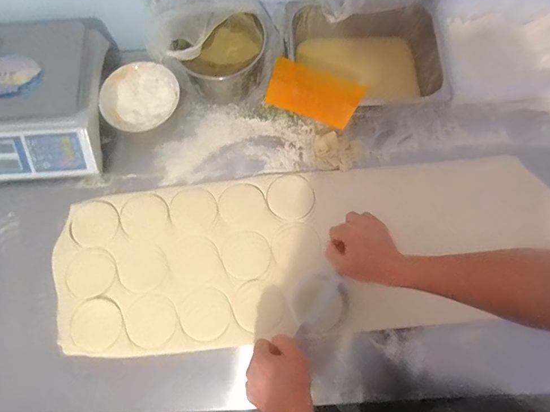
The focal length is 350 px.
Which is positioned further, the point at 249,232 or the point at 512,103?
the point at 512,103

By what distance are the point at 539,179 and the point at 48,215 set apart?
3.459 feet

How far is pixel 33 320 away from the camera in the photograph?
72.5cm

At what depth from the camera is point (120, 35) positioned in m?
0.88

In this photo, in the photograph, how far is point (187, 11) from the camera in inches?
26.81

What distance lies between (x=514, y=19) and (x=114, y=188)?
38.64 inches

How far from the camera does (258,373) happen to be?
1.721ft

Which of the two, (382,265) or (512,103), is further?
(512,103)

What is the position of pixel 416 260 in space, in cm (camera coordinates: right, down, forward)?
(21.3, 8.2, 53.3)

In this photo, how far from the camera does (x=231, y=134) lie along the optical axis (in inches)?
31.39

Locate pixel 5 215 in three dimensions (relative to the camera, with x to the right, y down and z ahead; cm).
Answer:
(-57.9, 2.1, 75.3)

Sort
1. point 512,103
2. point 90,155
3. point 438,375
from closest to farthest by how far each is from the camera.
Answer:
point 438,375, point 90,155, point 512,103

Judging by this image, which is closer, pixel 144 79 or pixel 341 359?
pixel 341 359

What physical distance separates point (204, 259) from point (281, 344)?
0.800 feet

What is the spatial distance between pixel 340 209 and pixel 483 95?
1.482 ft

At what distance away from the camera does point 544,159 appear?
775 millimetres

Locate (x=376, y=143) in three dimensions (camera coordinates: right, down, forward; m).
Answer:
(0.230, -0.141, 0.804)

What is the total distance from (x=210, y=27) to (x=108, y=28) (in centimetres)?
29.9

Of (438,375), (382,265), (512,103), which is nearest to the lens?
(382,265)

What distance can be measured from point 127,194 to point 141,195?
0.03m

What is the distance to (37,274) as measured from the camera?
0.74 meters

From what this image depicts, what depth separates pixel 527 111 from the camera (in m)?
0.80

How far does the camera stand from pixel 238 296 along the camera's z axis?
68.6 centimetres
